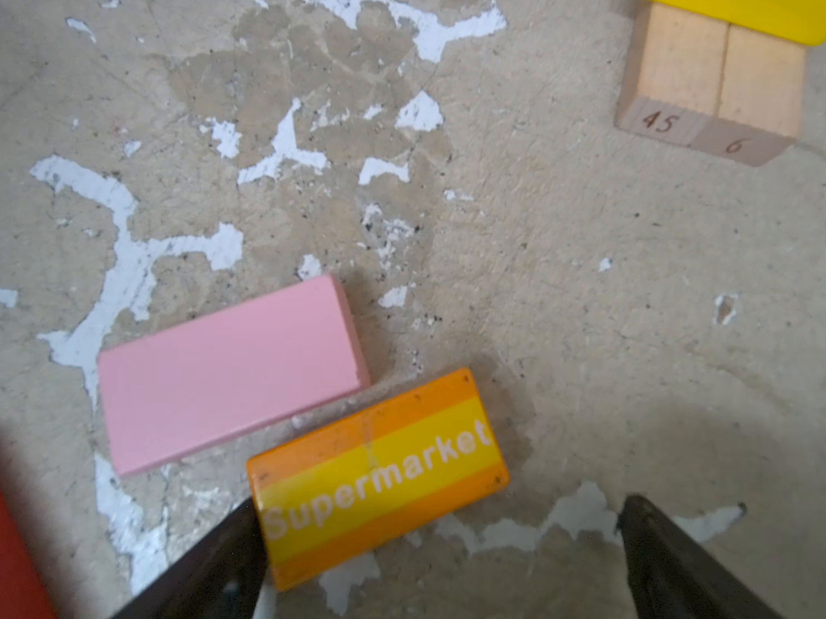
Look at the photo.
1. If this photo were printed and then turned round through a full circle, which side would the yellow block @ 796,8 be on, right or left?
Right.
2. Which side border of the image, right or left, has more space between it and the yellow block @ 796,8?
Left.
